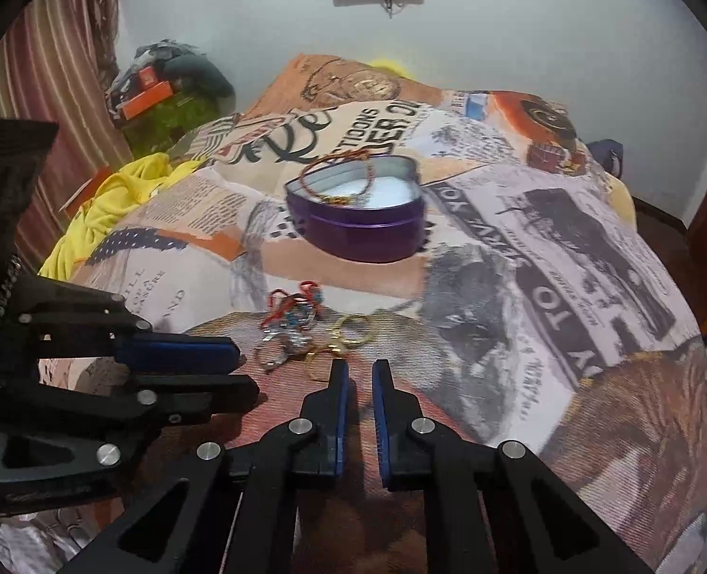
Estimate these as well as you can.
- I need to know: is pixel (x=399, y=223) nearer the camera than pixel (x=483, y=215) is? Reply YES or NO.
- YES
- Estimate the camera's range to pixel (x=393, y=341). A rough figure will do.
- 0.14 m
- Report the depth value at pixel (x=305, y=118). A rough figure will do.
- 0.36 m
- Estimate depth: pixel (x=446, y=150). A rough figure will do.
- 0.29 m
